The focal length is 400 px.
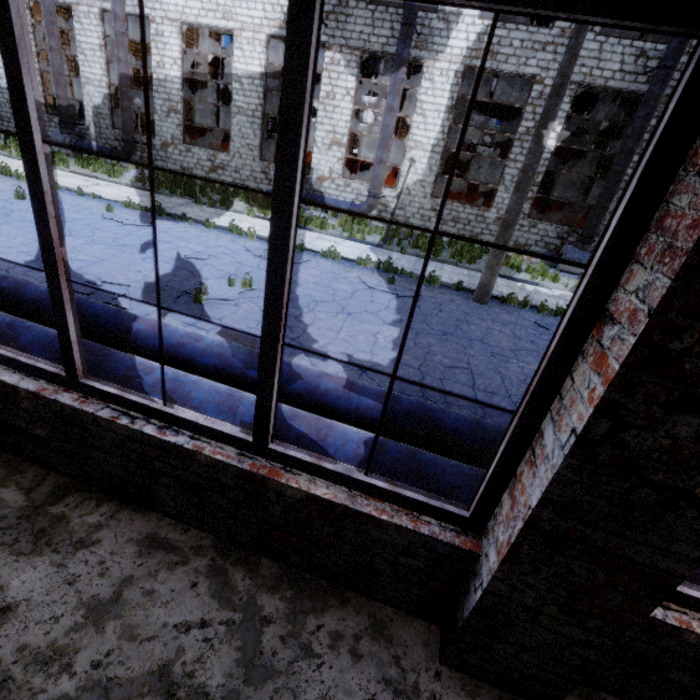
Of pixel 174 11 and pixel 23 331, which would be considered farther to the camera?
pixel 174 11

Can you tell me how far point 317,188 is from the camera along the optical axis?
2065cm

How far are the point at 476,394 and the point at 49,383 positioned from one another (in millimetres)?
6408

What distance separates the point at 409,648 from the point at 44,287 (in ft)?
18.6

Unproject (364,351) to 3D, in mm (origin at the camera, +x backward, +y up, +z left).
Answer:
(-7973, -41, -289)

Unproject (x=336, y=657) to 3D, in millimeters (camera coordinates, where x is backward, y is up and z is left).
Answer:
(-2064, -1652, 75)

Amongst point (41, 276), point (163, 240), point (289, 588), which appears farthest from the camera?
point (163, 240)

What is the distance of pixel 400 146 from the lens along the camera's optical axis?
116 feet

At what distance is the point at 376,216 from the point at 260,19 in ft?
32.5

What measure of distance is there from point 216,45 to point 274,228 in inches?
1757

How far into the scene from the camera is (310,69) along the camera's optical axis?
1.45 meters

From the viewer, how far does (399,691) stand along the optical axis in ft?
6.50

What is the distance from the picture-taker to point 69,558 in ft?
7.33

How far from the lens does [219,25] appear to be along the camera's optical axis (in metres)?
18.9

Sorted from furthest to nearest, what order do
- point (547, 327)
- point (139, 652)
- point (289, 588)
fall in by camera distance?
point (547, 327) → point (289, 588) → point (139, 652)

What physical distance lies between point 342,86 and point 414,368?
1647 centimetres

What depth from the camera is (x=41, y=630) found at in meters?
1.90

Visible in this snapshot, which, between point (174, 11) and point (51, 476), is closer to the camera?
point (51, 476)

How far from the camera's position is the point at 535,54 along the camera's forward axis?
16472mm

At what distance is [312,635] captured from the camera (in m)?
2.13

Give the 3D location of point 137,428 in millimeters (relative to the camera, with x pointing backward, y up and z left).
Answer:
(-2311, -470, 1269)

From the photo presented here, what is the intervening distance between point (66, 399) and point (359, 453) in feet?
7.27
